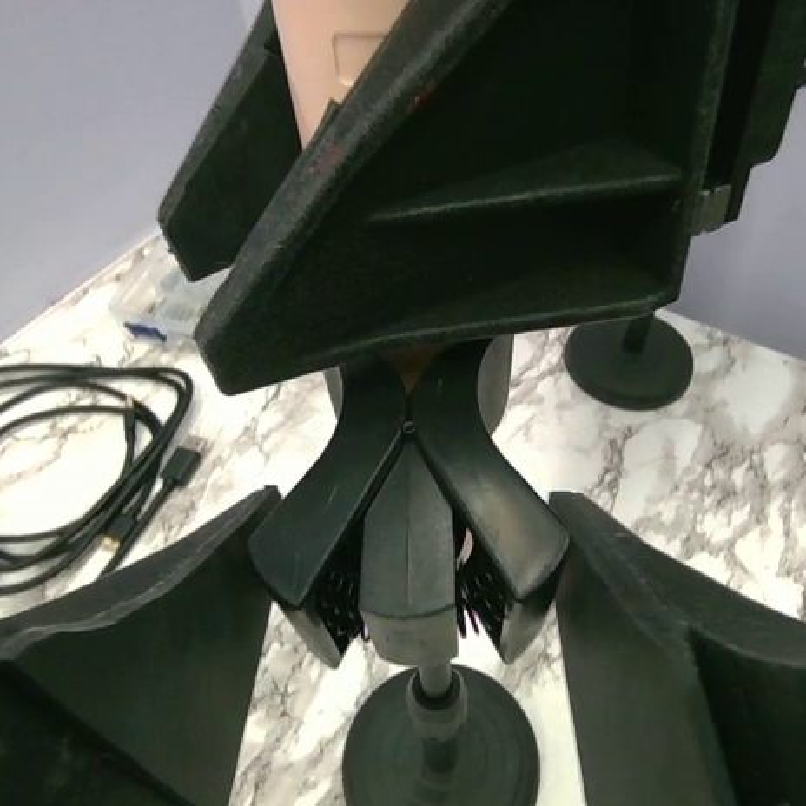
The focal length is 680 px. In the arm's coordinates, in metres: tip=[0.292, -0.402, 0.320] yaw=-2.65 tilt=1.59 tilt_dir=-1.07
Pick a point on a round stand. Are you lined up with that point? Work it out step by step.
Round stand: pixel (485, 794)
Where the gripper would land if lowered straight down: (420, 511)
Offset right in the image ≈ 0.034 m
Offset up in the image ≈ 0.007 m (measured in the arm's xy plane; from this camera angle, the point appears below the landing spot)
Image right, in the arm's axes = (cos(yaw), sin(yaw)) = (cos(-2.65), sin(-2.65)) = (-0.882, -0.472)
Image up, in the arm's axes = (-sin(yaw), cos(yaw)) = (0.472, -0.882)
Move = offset right × image right + offset up × image up = 0.034 × (-0.882, -0.472) + 0.007 × (0.472, -0.882) = (-0.027, -0.022) m
New position = tip + move = (0.292, -0.402) + (-0.027, -0.022) = (0.265, -0.424) m
Length of the move = √((-0.027)² + (-0.022)²) = 0.035 m
Lined up (within 0.02 m)? 0.035 ≥ 0.02, so no
